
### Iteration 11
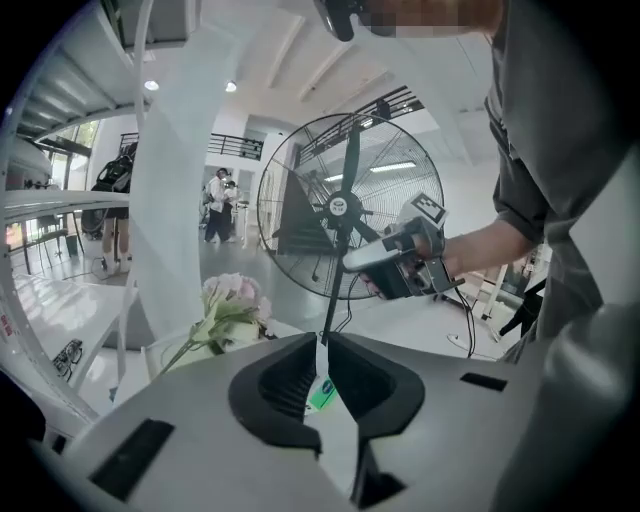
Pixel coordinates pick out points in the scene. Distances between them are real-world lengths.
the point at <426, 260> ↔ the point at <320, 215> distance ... 19 in
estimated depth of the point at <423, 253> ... 8 in
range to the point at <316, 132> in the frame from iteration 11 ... 20 in

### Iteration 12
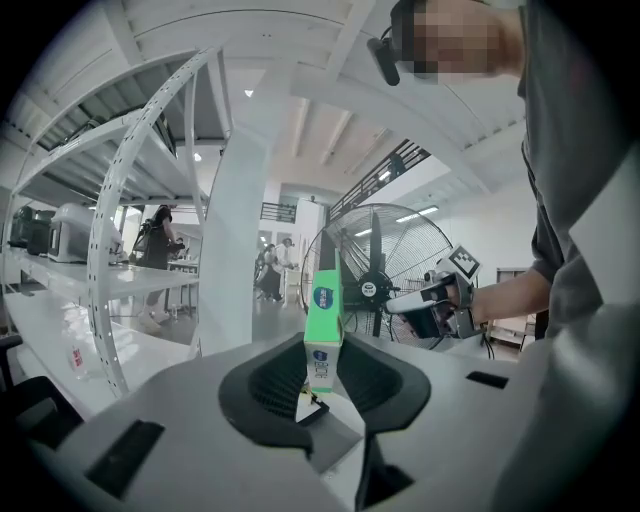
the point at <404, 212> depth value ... 24 in
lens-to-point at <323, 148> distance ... 188 in
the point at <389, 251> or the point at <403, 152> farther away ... The point at <403, 152>
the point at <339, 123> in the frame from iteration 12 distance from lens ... 159 in
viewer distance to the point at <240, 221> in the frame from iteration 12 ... 24 in
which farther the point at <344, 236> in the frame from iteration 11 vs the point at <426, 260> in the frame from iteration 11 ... The point at <344, 236> in the frame from iteration 11
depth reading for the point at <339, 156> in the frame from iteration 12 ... 195 in
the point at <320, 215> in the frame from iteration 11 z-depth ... 24 in
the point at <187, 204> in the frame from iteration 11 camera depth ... 17 in
